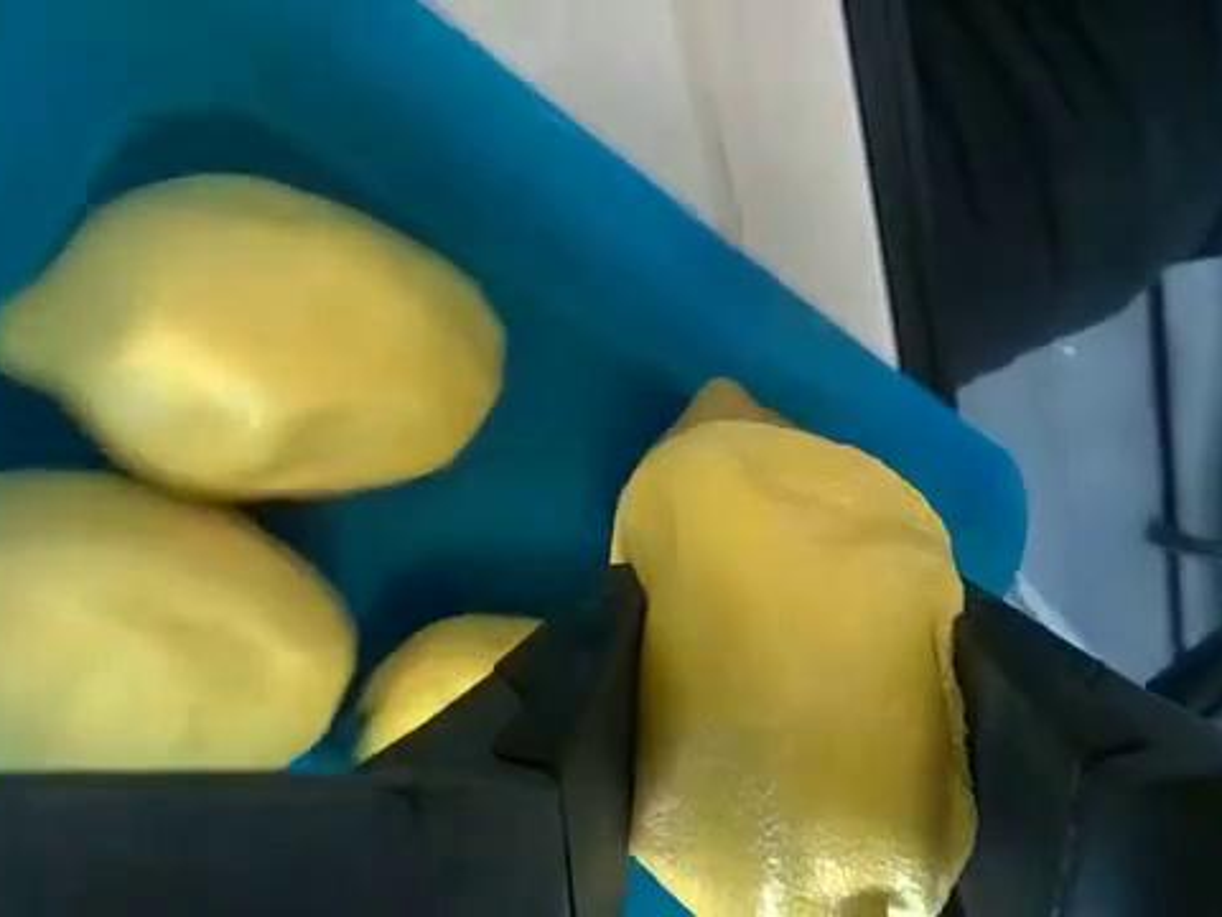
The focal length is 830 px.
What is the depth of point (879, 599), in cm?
9.2
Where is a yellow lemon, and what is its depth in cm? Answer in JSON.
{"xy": [266, 345], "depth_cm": 11.5}
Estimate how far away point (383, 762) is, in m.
0.06
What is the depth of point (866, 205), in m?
0.23
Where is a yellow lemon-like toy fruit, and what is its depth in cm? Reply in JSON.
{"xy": [451, 653], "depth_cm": 14.7}
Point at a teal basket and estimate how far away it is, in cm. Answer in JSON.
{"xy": [62, 100], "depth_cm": 13.6}
